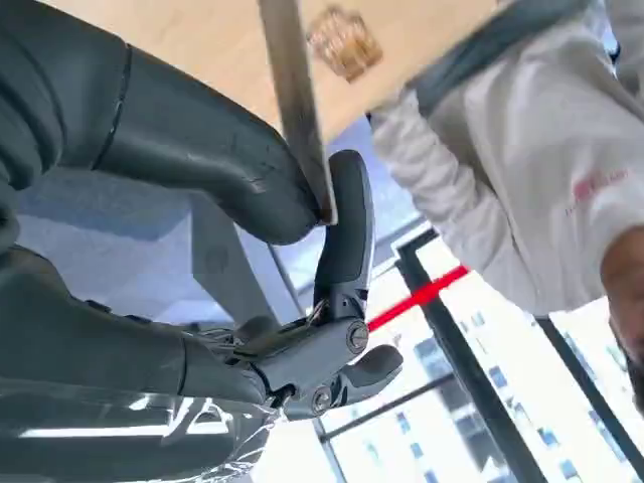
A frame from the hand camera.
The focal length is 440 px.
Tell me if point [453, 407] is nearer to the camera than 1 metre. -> No.
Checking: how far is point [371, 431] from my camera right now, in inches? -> Roughly 140.3 inches.
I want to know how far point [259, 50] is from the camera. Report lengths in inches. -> Roughly 18.1 inches.
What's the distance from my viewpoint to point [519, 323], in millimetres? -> Roughly 3146 millimetres.
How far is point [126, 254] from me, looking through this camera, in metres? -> Roughly 2.002 metres.
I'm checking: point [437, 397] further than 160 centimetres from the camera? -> Yes.
